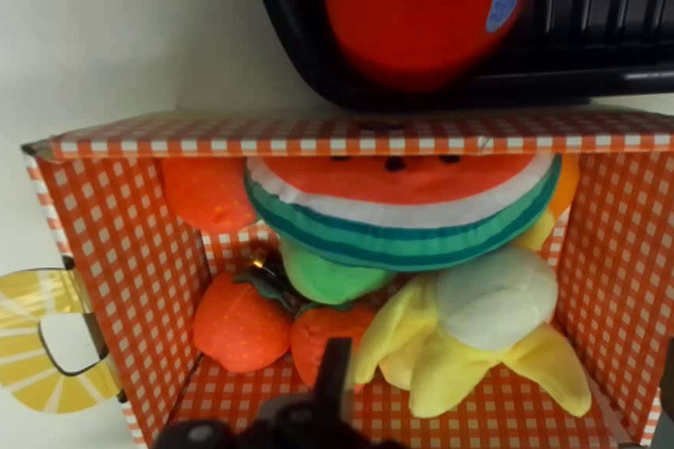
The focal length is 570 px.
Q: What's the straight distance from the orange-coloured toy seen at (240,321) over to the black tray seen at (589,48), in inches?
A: 8.8 inches
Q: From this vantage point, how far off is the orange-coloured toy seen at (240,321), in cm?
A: 31.0 centimeters
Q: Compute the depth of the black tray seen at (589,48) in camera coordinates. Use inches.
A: 10.9 inches
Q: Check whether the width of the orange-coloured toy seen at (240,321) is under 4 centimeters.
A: no
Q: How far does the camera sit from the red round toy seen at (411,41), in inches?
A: 8.4 inches
